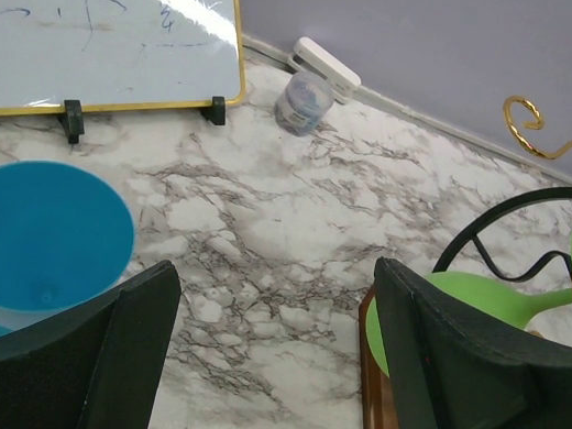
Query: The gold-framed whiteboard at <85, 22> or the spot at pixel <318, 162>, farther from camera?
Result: The spot at pixel <318, 162>
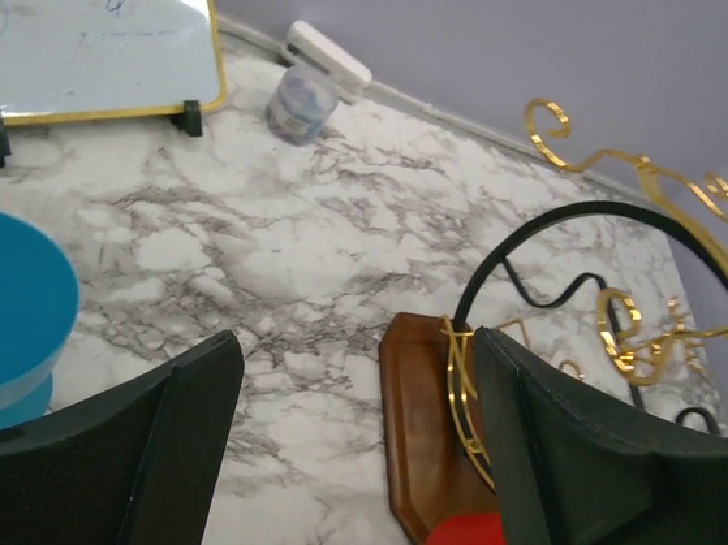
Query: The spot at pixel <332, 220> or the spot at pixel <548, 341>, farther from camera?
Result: The spot at pixel <548, 341>
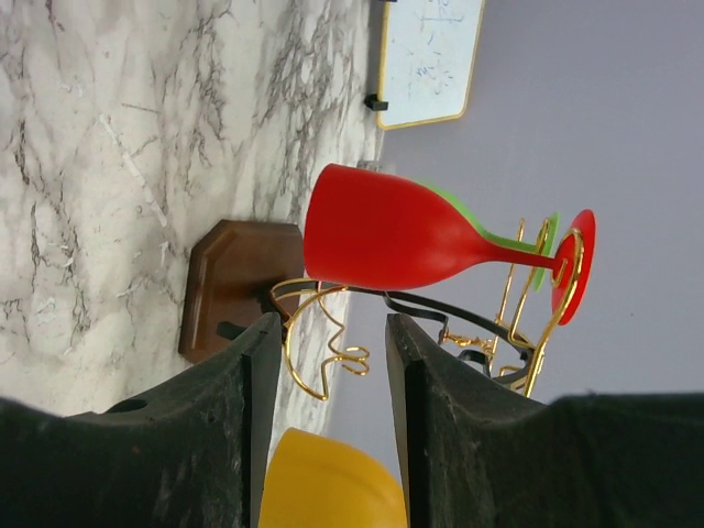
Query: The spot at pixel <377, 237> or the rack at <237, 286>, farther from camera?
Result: The rack at <237, 286>
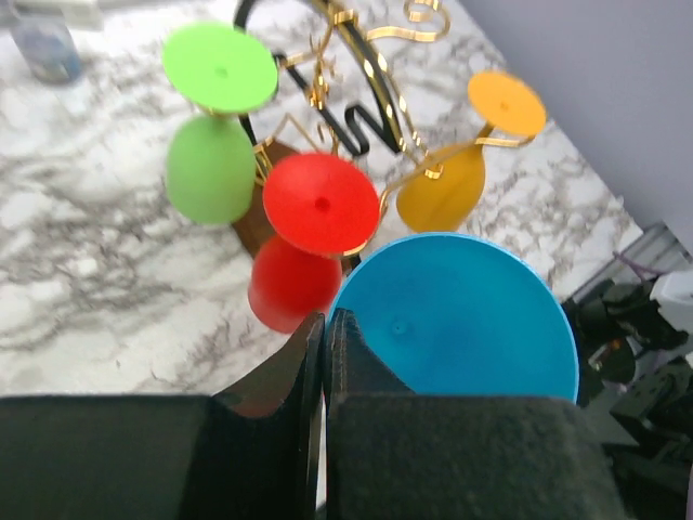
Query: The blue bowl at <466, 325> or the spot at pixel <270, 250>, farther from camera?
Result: The spot at pixel <270, 250>
